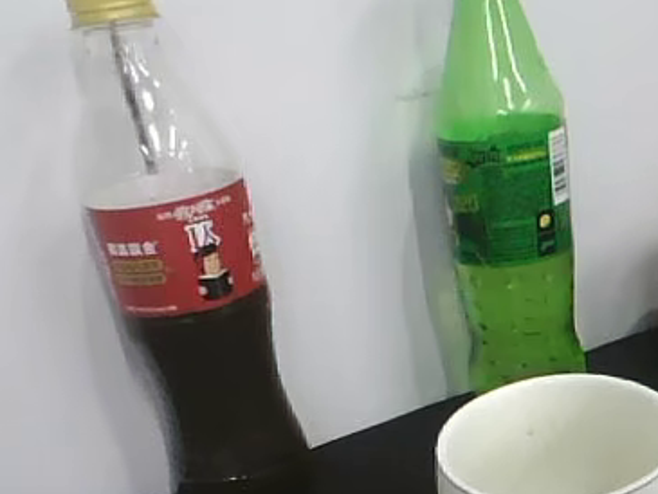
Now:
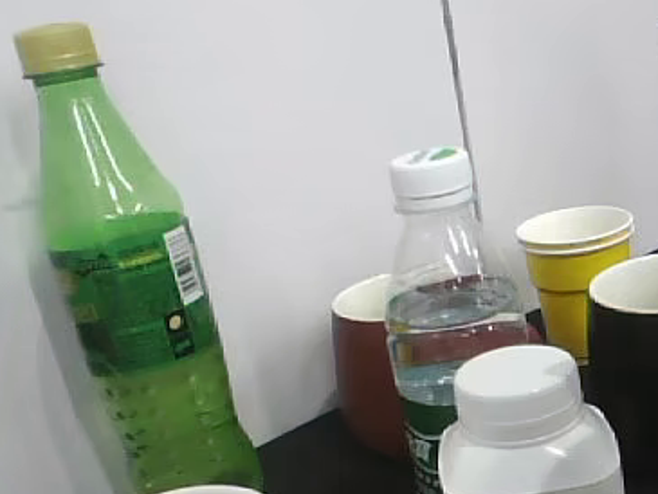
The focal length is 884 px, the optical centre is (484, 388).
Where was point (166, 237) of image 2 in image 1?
[550, 136]
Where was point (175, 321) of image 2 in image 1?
[545, 220]
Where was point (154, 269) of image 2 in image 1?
[535, 166]
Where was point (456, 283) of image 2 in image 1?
out of view
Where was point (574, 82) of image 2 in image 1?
out of view
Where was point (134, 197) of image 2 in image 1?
[524, 95]
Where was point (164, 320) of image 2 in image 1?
[536, 217]
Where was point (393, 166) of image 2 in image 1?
out of view
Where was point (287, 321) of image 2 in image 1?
[617, 236]
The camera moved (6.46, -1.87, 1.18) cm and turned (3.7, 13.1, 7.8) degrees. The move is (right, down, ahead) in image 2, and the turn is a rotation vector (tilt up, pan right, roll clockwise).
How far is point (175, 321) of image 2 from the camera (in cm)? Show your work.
Same point in image 1: (545, 220)
Lens distortion: small
Corrected for the turn = (545, 220) rotated by (-3.7, -13.1, -7.8) degrees = (323, 284)
Disparity in x = 323 - 175 = 148 px
Pixels from centre = 323 - 484 = -161 px
Depth = (focal length * move right - pixels from centre * move ahead) / disparity = (884 * 6.46 - (-161) * 1.18) / 148 = (5710.64 - (-189.98)) / 148 = 5900.62 / 148 = 39.9 cm
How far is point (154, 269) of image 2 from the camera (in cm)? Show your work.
Same point in image 1: (535, 166)
Lens distortion: small
Corrected for the turn = (535, 166) rotated by (-3.7, -13.1, -7.8) degrees = (306, 232)
Disparity in x = 306 - 154 = 152 px
Pixels from centre = 306 - 484 = -178 px
Depth = (focal length * move right - pixels from centre * move ahead) / disparity = (884 * 6.46 - (-178) * 1.18) / 152 = (5710.64 - (-210.04)) / 152 = 5920.68 / 152 = 39.0 cm
